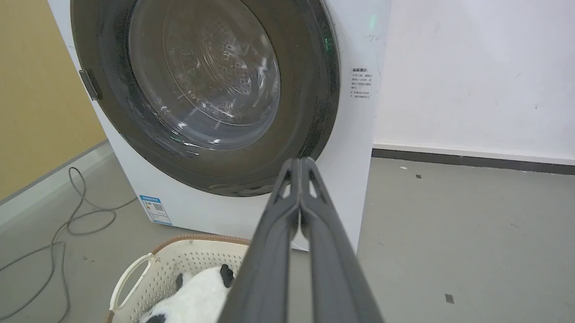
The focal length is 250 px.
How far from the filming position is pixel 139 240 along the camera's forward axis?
767mm

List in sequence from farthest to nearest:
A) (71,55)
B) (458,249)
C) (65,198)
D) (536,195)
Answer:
1. (65,198)
2. (536,195)
3. (458,249)
4. (71,55)

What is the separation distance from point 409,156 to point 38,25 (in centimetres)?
148.1

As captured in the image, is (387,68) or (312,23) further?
(387,68)

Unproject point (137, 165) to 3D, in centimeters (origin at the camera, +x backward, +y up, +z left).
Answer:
(-63.3, -0.9, 37.9)

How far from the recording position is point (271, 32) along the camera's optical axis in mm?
348

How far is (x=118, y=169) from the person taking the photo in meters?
1.107

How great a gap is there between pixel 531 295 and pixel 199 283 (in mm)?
748

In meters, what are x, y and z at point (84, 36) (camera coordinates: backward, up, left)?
(-0.430, 0.225, 0.364)

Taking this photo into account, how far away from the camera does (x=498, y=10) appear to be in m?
0.652

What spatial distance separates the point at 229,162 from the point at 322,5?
33.4 cm

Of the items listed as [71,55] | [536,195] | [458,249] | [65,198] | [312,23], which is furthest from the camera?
[65,198]

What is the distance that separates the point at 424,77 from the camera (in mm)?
802

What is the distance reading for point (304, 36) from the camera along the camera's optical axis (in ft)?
1.057

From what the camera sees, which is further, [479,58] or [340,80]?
[479,58]

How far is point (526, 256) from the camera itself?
2.032 feet

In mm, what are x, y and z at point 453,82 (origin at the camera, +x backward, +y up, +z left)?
(-785, 263, -550)

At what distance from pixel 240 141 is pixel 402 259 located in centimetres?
51.9

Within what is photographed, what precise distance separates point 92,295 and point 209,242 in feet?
1.194

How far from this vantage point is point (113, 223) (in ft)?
2.738

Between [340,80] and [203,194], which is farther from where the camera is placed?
[203,194]

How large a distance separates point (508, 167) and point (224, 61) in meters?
1.070

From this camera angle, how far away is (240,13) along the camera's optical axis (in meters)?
0.384
